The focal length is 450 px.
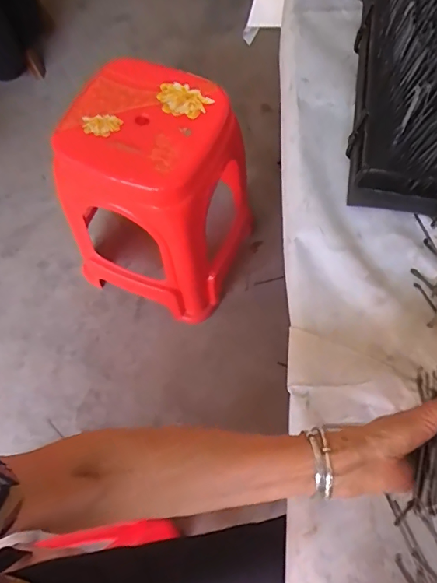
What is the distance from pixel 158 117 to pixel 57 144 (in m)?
0.199

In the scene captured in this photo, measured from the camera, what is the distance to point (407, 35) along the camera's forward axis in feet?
1.874

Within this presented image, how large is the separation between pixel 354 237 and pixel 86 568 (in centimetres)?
49.8

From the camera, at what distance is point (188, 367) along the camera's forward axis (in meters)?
1.114

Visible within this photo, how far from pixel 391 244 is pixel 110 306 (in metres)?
0.803

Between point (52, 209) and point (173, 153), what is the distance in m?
0.623

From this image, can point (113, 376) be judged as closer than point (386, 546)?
No

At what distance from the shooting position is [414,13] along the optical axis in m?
0.571

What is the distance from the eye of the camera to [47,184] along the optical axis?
1256 mm

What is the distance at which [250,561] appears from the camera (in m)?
0.501

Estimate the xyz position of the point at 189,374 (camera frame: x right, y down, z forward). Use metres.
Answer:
(-0.074, 0.208, 1.117)

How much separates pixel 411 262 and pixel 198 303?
64.0 centimetres

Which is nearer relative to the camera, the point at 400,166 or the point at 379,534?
the point at 379,534

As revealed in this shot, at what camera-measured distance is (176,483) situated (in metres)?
0.359

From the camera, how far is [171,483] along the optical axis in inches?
14.09

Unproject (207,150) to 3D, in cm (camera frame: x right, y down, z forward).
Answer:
(-2.1, -25.4, 80.8)

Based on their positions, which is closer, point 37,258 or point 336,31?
point 336,31

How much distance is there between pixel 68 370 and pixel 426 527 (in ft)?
2.888

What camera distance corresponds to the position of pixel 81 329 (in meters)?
1.138

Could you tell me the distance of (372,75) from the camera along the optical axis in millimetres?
611

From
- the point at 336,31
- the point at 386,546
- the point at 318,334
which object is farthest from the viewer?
the point at 336,31

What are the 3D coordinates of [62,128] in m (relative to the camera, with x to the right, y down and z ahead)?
(-0.296, -0.309, 0.847)

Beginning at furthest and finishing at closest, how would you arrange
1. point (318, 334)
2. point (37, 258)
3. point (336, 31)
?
point (37, 258)
point (336, 31)
point (318, 334)
